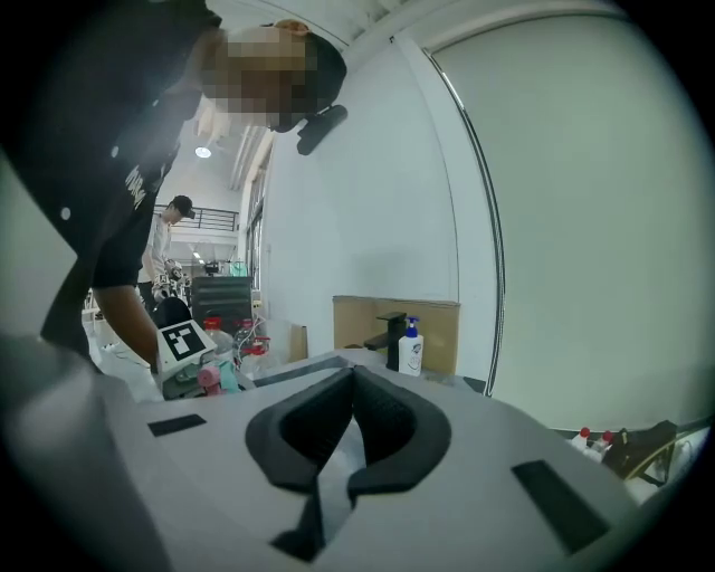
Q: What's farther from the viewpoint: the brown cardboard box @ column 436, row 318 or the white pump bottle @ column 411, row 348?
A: brown cardboard box
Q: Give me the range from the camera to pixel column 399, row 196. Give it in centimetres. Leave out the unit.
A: 60.0
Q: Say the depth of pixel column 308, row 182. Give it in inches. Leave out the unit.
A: 45.5
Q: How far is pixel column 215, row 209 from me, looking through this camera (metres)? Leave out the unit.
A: 4.126
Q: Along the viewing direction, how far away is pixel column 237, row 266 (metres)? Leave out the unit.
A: 4.237
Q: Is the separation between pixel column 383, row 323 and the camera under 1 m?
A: Yep.
